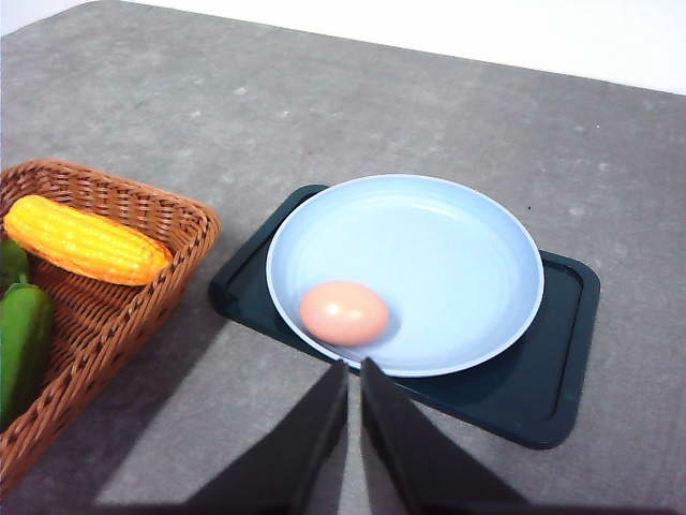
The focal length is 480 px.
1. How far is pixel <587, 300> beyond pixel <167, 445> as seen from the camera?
6.6 centimetres
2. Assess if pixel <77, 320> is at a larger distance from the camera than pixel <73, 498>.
Yes
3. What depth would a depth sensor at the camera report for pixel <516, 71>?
63.6 centimetres
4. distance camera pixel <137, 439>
29.3 centimetres
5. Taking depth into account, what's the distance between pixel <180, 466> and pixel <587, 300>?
29.5 centimetres
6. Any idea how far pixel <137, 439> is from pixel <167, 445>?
1.9 centimetres
